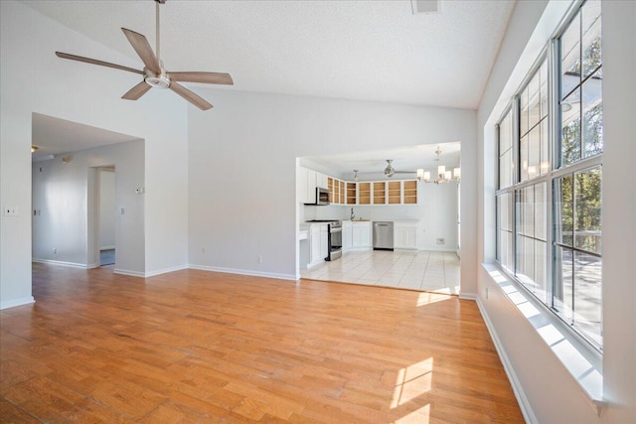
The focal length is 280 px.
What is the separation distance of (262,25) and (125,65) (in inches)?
128

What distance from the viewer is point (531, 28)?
1.60m

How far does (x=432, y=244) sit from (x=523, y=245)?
6.37 m

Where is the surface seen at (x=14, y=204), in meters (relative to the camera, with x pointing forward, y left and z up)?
(3.65, 3.94, 0.10)

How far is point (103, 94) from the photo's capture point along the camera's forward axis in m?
4.51

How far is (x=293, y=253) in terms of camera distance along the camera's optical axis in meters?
5.05

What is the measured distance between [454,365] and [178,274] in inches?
196

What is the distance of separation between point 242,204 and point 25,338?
3.37 meters

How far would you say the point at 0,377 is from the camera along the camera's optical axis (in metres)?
2.06

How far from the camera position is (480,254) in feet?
11.5

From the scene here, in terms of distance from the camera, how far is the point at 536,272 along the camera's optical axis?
2.03 metres

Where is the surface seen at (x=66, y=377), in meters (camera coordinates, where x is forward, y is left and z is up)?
(2.06, 1.85, -1.22)

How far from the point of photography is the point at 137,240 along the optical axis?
17.4ft

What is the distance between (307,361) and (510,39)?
2889 millimetres

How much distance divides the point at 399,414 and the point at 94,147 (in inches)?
278

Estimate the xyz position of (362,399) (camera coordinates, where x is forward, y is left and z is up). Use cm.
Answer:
(182, -29, -122)

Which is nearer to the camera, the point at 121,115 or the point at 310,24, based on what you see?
the point at 310,24

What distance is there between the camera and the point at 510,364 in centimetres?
203

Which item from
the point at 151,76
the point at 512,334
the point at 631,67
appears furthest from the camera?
the point at 151,76

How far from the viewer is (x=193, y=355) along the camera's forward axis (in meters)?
2.38

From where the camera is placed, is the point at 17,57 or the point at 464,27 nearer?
the point at 464,27

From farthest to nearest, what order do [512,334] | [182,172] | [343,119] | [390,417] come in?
1. [182,172]
2. [343,119]
3. [512,334]
4. [390,417]

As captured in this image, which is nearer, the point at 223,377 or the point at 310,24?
the point at 223,377
